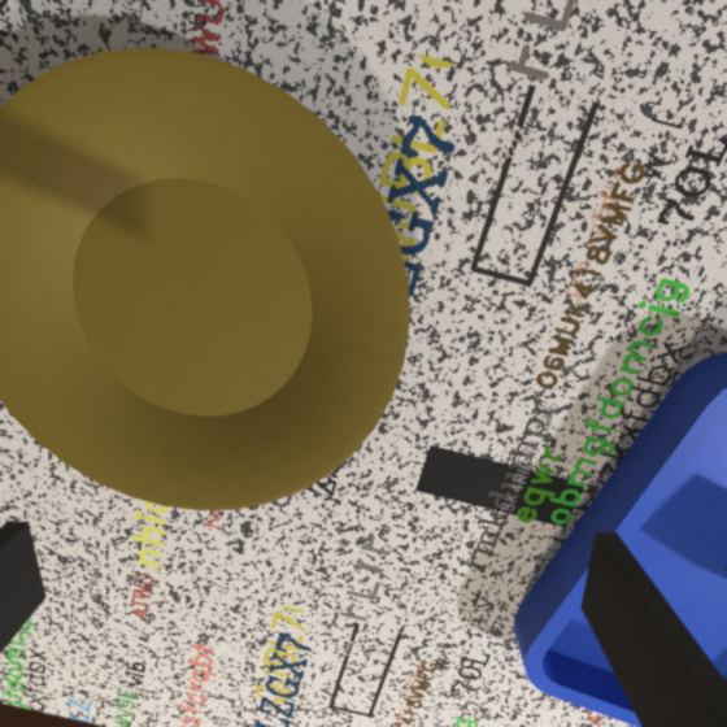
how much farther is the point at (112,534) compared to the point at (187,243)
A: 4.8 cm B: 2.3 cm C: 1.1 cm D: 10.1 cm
A

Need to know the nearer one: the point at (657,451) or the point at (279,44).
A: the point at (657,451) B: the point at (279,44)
B

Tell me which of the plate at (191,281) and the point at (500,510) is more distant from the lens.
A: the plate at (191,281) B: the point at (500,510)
B

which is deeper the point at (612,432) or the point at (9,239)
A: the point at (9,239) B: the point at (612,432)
B

